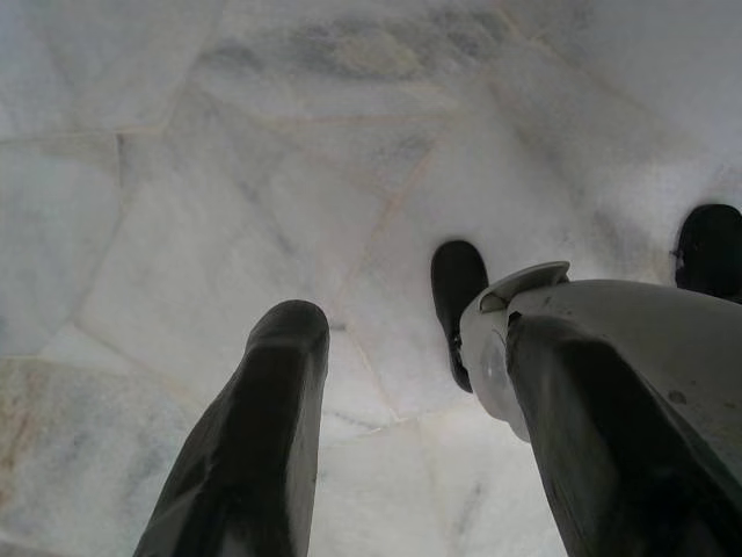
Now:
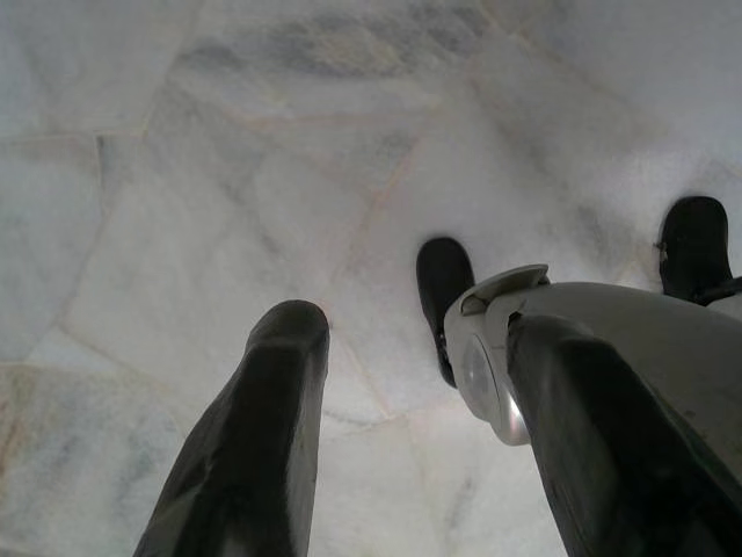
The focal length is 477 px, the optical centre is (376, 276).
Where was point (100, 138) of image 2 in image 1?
[120, 136]
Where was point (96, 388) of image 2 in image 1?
[108, 384]
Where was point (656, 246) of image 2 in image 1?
[673, 254]
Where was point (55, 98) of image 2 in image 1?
[77, 95]
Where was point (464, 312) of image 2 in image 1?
[483, 310]
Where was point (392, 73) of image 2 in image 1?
[411, 76]
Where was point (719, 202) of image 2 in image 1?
[737, 210]
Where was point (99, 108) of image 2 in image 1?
[120, 106]
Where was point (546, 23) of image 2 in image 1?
[565, 30]
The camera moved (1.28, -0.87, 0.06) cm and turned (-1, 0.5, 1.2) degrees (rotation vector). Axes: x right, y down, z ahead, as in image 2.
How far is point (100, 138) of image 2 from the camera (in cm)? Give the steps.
In image 1: (120, 136)
Lens distortion: small
Corrected for the turn = (120, 136) rotated by (1, -0.5, -1.2) degrees = (110, 132)
Parallax in x = 110 - 100 = 10 px
Pixels from centre = 110 - 376 = -266 px
Depth = (focal length * move right - pixels from centre * move ahead) / parallax = (477 * 1.28 - (-266) * 0.06) / 10 = (610.56 - (-15.96)) / 10 = 626.52 / 10 = 62.7 cm
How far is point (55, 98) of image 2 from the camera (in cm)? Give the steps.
In image 1: (77, 95)
Lens distortion: small
Corrected for the turn = (77, 95) rotated by (1, -0.5, -1.2) degrees = (65, 91)
Parallax in x = 65 - 55 = 10 px
Pixels from centre = 65 - 376 = -311 px
Depth = (focal length * move right - pixels from centre * move ahead) / parallax = (477 * 1.28 - (-311) * 0.06) / 10 = (610.56 - (-18.66)) / 10 = 629.22 / 10 = 62.9 cm
